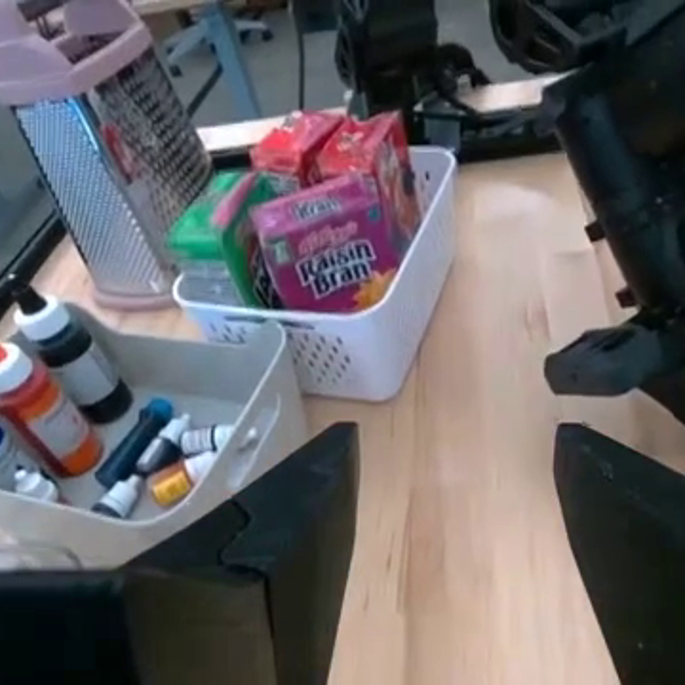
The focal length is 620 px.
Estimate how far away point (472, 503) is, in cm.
34.7
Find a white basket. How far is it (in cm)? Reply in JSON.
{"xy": [354, 349], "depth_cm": 36.9}
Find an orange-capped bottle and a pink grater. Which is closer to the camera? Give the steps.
Orange-capped bottle: at (25, 396), depth ≈ 35.8 cm
Pink grater: at (84, 88), depth ≈ 43.0 cm
Compare the depths: 35.8 < 43.0
Answer: orange-capped bottle
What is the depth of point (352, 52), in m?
0.542
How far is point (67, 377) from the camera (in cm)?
39.9
